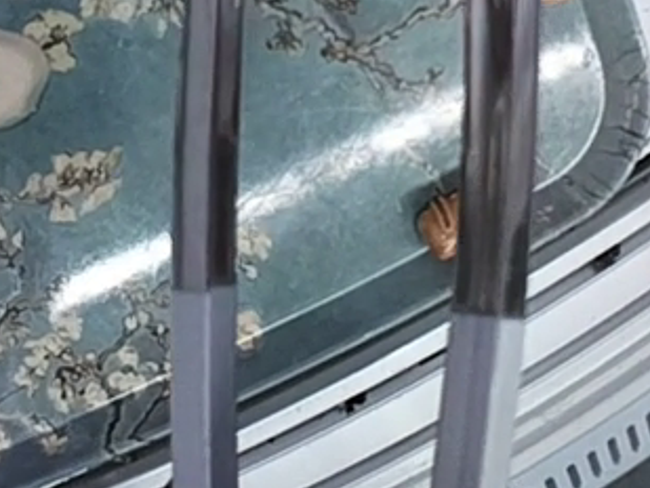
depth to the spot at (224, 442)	0.067 m
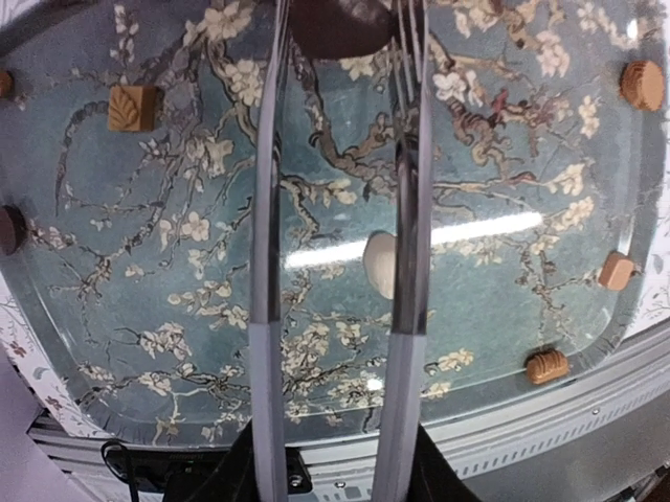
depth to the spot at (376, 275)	0.177 m
